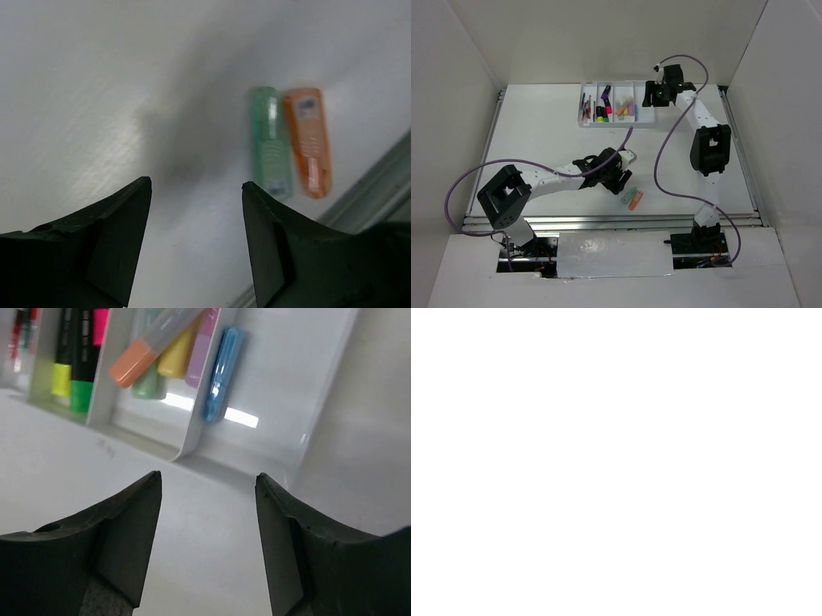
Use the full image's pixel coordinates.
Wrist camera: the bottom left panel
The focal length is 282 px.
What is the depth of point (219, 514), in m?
0.28
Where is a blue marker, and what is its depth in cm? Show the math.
Pixel: (223, 373)
Edges: (210, 424), (236, 327)
Apparent size = √((236 - 210)² + (424 - 327)²) = 100 px
Physical size ≈ 8.3 cm
Distance from the camera = focal length × physical size / apparent size = 282 × 8.3 / 100 = 23.4 cm
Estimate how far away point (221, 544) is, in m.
0.28
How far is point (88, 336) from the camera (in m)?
0.27
